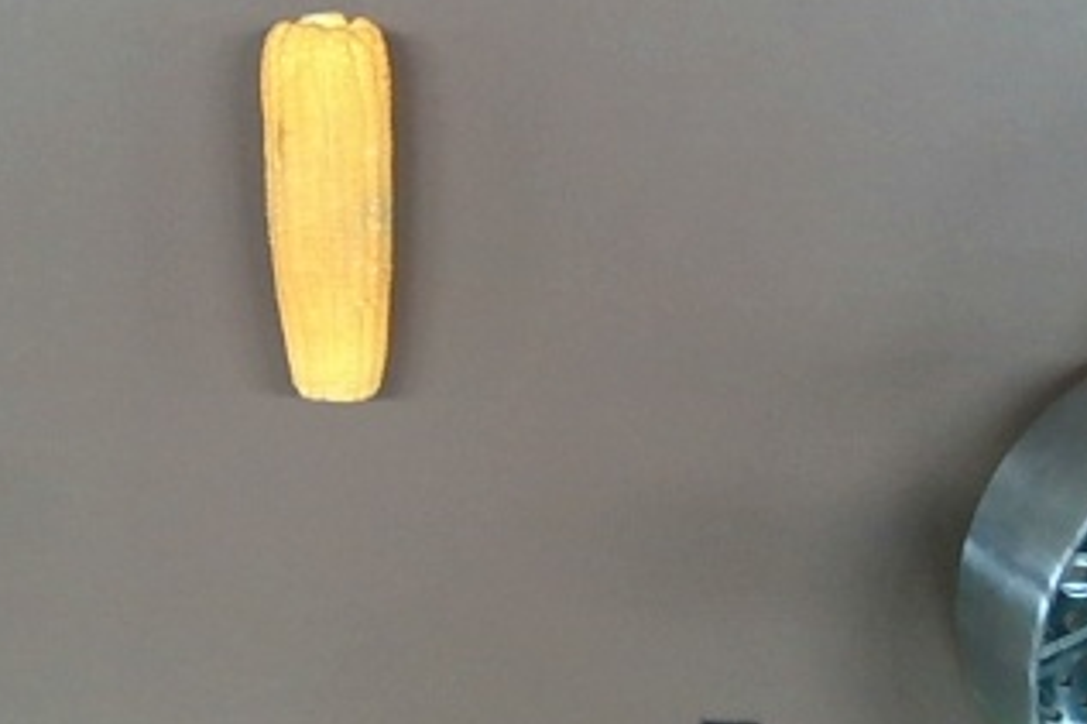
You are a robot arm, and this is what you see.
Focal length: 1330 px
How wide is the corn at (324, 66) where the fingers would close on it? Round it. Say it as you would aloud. Two inches.
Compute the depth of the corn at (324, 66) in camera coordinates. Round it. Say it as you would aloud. Twenty inches.
